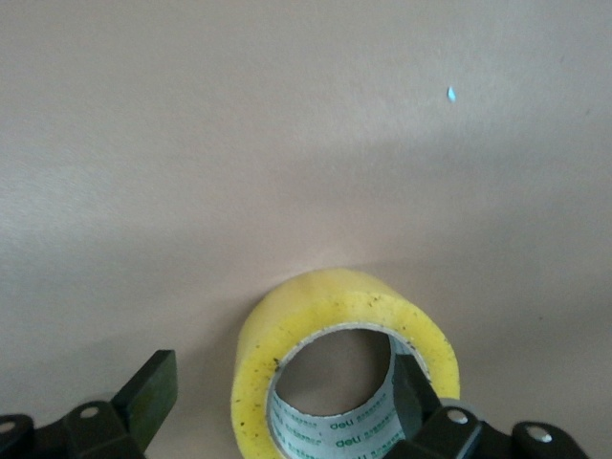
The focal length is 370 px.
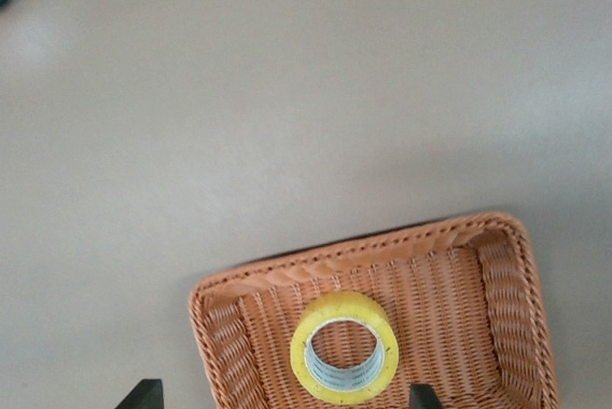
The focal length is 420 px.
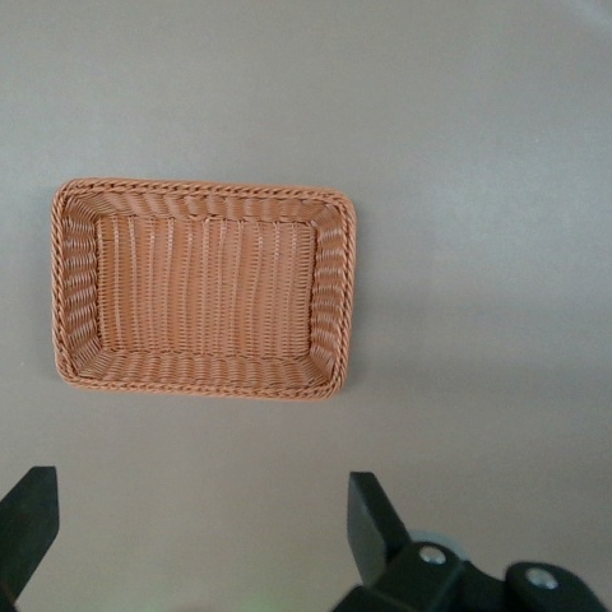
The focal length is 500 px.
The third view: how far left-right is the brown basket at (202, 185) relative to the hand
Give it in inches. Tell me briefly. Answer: Estimate: 1.1 inches to the left.
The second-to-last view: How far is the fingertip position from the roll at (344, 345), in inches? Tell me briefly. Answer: 13.0 inches away.
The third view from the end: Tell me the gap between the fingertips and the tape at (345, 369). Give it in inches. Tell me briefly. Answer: approx 2.6 inches
